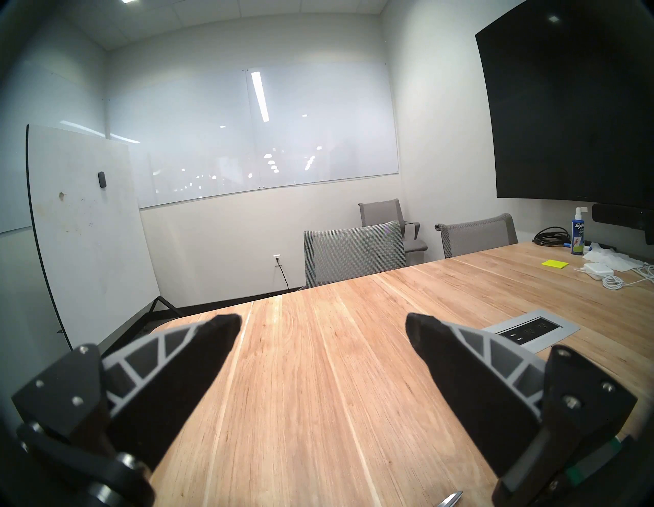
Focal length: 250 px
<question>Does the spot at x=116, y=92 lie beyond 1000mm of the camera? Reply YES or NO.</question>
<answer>YES</answer>
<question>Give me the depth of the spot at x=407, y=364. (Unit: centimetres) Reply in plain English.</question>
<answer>The spot at x=407, y=364 appears at a camera distance of 44.0cm.</answer>
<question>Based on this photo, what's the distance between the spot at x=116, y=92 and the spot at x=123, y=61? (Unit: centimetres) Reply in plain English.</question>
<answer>A straight line from the spot at x=116, y=92 to the spot at x=123, y=61 would be 34.7cm long.</answer>
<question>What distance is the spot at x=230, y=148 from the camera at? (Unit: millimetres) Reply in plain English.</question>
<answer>Relative to the camera, the spot at x=230, y=148 sits at a depth of 2341mm.</answer>
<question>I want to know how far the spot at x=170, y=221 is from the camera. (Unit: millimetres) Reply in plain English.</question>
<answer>The distance between the lens and the spot at x=170, y=221 is 2374mm.</answer>
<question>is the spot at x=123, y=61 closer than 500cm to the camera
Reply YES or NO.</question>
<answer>YES</answer>
